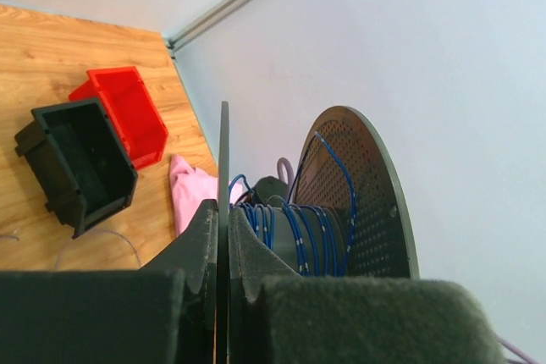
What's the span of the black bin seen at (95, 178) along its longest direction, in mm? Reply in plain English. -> At its longest, the black bin seen at (95, 178) measures roughly 184 mm.
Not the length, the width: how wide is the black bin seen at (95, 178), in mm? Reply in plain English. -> The physical width of the black bin seen at (95, 178) comes out to 129 mm.
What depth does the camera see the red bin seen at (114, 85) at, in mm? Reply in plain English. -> The distance from the camera to the red bin seen at (114, 85) is 675 mm.
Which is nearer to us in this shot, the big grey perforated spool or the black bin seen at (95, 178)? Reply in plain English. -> Of the big grey perforated spool and the black bin seen at (95, 178), the camera is closer to the big grey perforated spool.
